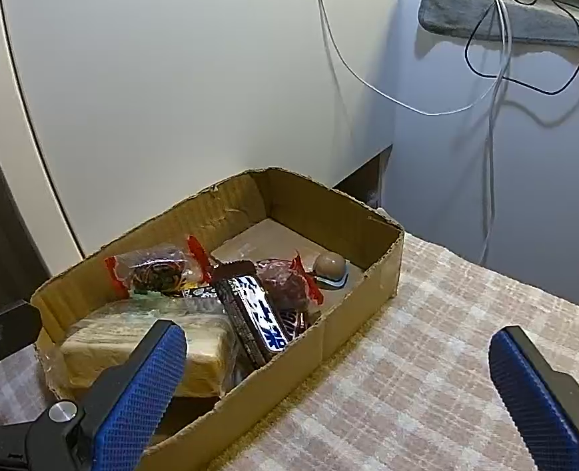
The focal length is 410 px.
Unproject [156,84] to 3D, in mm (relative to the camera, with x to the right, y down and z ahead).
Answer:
(-136, -148, 376)

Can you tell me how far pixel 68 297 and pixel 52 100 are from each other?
166 mm

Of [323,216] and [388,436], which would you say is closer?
[388,436]

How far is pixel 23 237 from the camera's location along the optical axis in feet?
1.41

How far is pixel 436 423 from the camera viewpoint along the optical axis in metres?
0.24

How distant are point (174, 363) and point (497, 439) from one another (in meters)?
0.22

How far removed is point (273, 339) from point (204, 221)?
16.5 centimetres

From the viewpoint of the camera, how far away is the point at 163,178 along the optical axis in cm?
43.2

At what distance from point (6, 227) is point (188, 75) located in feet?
0.94

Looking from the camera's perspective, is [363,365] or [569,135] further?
[569,135]

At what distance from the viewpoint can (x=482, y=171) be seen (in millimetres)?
698

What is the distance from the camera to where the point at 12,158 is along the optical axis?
0.28 meters

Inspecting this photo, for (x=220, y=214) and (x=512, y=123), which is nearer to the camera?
(x=220, y=214)

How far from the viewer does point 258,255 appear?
1.226ft

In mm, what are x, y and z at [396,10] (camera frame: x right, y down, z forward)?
(181, -398, 629)

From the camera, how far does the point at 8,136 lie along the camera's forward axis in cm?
27.5

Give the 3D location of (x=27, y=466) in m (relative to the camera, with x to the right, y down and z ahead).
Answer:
(-0.053, 0.046, 0.059)

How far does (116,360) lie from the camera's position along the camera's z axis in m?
0.22

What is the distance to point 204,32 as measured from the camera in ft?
1.28

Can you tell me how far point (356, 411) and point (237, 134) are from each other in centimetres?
35.5

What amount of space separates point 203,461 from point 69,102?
30.4cm

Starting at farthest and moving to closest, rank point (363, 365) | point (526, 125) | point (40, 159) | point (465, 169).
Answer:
point (465, 169) → point (526, 125) → point (40, 159) → point (363, 365)

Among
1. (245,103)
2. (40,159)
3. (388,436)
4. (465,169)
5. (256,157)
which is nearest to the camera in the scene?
(388,436)
